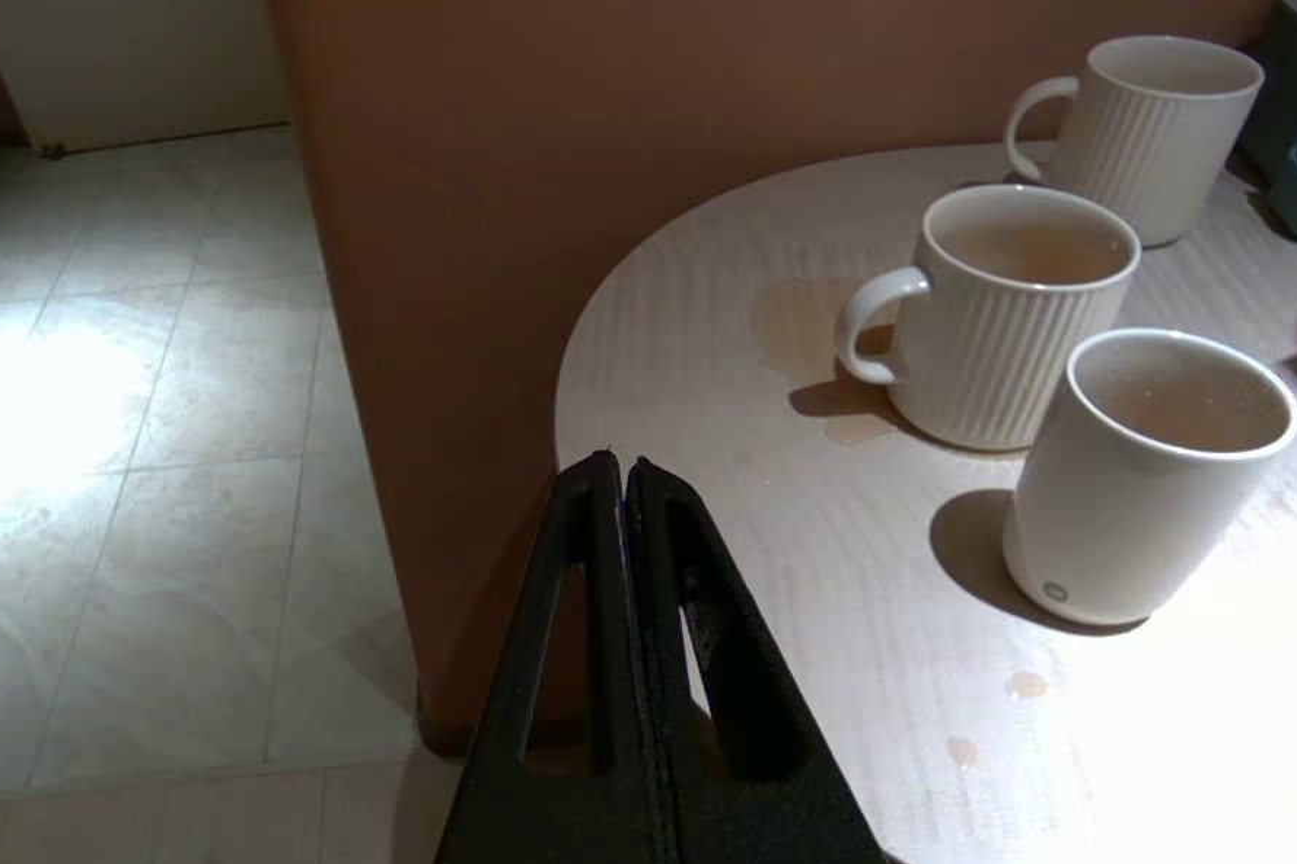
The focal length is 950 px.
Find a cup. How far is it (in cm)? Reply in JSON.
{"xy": [1146, 477], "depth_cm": 32.4}
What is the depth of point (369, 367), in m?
0.788
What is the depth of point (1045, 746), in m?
0.346
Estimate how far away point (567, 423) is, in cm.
48.8
